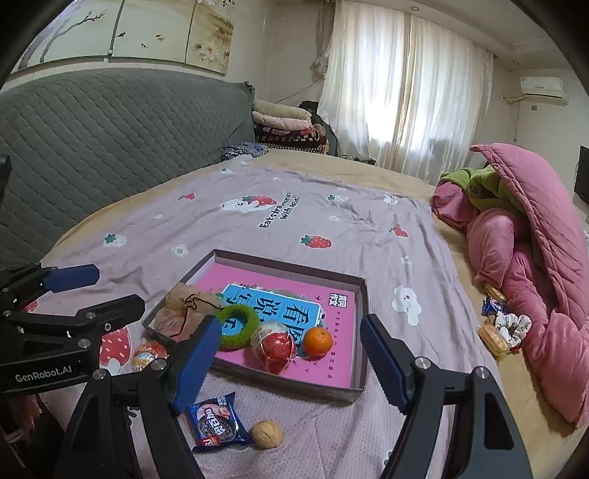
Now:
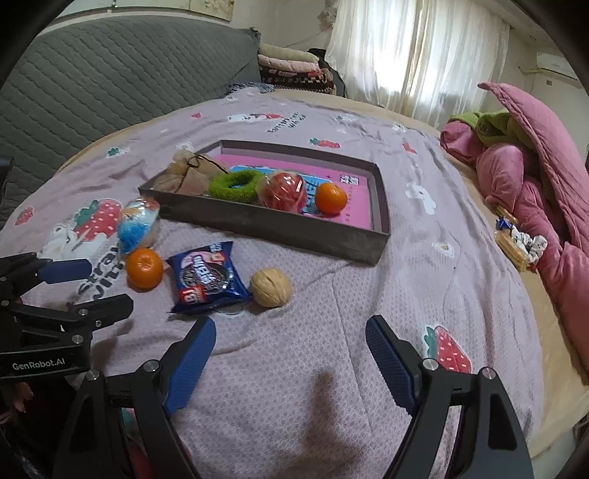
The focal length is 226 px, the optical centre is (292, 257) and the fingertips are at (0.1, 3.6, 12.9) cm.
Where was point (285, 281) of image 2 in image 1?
[278, 433]
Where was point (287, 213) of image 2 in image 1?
[278, 376]
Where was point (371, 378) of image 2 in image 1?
out of view
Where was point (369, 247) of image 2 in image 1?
[346, 396]
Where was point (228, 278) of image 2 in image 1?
[235, 430]
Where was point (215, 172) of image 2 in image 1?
[212, 310]
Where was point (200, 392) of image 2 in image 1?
out of view
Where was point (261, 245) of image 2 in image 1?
[258, 393]
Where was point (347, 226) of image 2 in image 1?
[328, 385]
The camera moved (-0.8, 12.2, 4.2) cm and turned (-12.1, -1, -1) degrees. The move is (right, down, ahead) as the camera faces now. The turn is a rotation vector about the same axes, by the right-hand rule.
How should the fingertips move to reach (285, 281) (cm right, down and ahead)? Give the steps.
Match in image 1: (278, 433)
Lens distortion: too large to triangulate
Estimated depth ≈ 17.7 cm
Right of the camera = (x - centre x) × depth / focal length = (285 - 292) × 17.7 / 226 = -0.5 cm
Down from the camera = (y - centre y) × depth / focal length = (281 - 257) × 17.7 / 226 = 1.9 cm
Offset = (right, down, depth) - fingertips = (-0.5, 1.9, 17.7) - (0.1, 3.6, 12.9) = (-0.6, -1.7, 4.8) cm
Is that point where the fingertips would close? no
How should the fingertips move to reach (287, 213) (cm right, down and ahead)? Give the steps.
Match in image 1: (278, 376)
Lens distortion: too large to triangulate
Estimated depth ≈ 20.6 cm
Right of the camera = (x - centre x) × depth / focal length = (287 - 292) × 20.6 / 226 = -0.5 cm
Down from the camera = (y - centre y) × depth / focal length = (213 - 257) × 20.6 / 226 = -4.0 cm
Offset = (right, down, depth) - fingertips = (-0.5, -4.0, 20.6) - (0.1, 3.6, 12.9) = (-0.6, -7.6, 7.7) cm
Is that point where the fingertips would close? no
